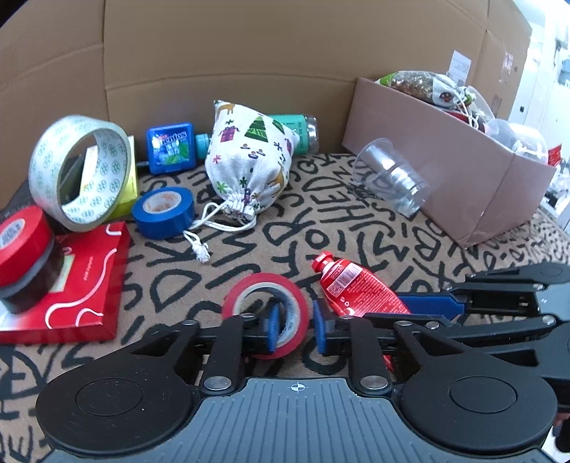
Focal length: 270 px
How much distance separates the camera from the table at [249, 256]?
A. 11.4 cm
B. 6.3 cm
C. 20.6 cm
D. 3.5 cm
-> C
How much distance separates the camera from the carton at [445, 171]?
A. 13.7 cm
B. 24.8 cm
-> B
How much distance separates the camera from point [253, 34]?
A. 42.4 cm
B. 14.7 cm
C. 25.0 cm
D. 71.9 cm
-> C
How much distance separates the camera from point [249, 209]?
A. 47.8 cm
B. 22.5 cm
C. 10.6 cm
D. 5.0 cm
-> B
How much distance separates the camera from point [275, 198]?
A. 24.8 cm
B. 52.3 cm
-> A
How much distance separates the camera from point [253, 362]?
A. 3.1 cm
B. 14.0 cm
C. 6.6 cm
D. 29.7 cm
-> B
